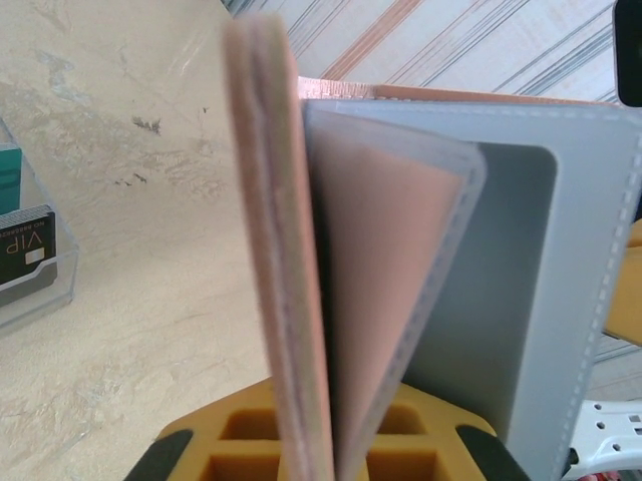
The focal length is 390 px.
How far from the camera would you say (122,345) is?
278 mm

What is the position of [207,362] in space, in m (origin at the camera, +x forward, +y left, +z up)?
(0.319, 0.090, -0.102)

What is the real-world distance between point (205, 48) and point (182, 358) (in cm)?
45.4

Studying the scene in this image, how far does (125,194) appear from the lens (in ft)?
1.127

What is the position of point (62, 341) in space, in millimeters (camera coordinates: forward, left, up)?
(252, 166, -67)

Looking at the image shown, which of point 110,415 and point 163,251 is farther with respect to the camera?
point 163,251

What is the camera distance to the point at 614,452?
33.4 centimetres

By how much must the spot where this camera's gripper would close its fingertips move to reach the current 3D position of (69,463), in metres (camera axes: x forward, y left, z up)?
(0.130, 0.144, -0.096)

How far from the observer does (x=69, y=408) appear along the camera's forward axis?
23.7 centimetres

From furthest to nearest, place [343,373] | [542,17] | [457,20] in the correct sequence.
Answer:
1. [457,20]
2. [542,17]
3. [343,373]

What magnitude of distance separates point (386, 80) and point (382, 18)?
97mm

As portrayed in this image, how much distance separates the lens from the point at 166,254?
1.124ft

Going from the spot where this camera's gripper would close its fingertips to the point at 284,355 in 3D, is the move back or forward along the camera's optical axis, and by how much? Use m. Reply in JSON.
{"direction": "back", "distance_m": 0.047}

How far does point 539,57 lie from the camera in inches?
21.84

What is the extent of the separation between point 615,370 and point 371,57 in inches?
25.70

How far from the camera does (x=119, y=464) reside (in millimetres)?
241

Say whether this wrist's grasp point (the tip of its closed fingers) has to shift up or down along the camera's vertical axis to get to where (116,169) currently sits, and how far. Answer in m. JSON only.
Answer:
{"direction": "up", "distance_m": 0.096}

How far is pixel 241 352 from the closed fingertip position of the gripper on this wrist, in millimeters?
271

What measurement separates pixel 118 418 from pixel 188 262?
141mm

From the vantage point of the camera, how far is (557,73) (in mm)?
550

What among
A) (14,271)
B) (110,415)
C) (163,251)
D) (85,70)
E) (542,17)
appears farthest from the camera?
(542,17)

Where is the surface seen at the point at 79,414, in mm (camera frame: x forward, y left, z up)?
(239, 147, -109)

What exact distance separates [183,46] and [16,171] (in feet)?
1.204

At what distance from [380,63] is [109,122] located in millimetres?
457

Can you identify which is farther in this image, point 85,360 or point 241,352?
point 241,352

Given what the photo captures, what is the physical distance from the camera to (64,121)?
0.336m

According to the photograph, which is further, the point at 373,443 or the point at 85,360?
the point at 85,360
